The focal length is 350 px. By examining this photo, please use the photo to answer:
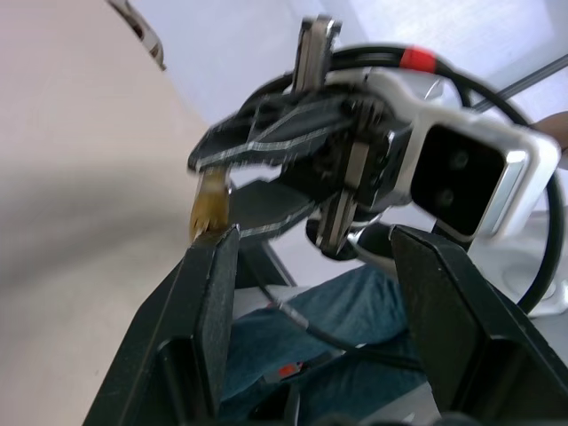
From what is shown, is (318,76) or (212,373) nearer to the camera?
(212,373)

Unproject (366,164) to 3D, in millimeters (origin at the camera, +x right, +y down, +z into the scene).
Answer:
(34, -21, 145)

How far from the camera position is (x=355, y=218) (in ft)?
0.562

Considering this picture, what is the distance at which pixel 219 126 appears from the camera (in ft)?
0.364

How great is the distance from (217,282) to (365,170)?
94 millimetres

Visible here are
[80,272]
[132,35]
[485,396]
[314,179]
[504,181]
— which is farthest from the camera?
[132,35]

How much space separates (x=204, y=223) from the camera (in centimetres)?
9.9

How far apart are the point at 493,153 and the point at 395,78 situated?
51 millimetres

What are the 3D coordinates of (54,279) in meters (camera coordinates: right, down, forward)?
(-0.140, 0.040, 0.209)

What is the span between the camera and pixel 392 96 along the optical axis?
15.0 centimetres

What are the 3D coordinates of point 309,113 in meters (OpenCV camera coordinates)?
(0.009, -0.037, 0.127)

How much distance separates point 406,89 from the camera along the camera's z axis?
143 millimetres

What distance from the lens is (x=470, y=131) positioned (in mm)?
130

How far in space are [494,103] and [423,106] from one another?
3.7 centimetres

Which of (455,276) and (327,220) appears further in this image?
(327,220)

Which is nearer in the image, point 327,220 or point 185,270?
point 185,270

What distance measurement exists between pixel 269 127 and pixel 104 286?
0.617 feet

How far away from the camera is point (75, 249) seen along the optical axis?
23.4 centimetres

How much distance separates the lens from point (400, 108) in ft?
0.482

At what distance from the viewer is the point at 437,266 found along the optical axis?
3.01 inches

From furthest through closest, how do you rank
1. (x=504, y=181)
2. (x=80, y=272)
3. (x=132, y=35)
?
(x=132, y=35) → (x=80, y=272) → (x=504, y=181)

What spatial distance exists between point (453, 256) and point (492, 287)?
0.011 m

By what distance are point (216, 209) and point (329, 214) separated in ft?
0.269
